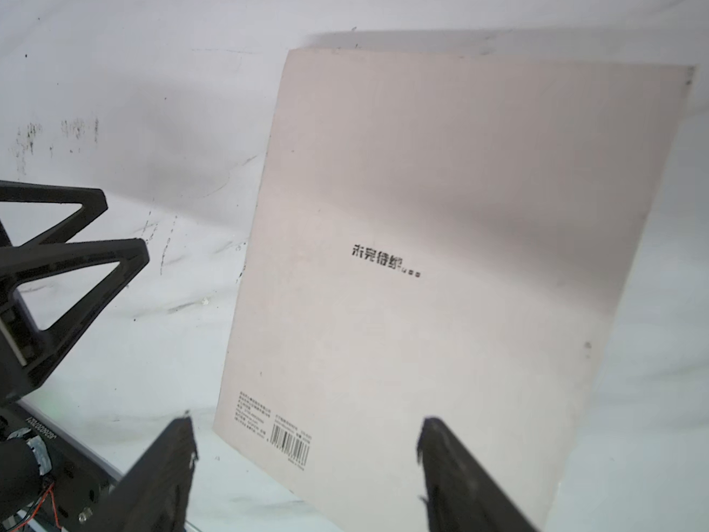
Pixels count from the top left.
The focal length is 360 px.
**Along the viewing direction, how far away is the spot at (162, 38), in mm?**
257 mm.

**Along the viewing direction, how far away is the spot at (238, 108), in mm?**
245 mm.

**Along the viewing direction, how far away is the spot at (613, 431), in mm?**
209 mm.

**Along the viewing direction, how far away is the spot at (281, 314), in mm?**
212 mm.

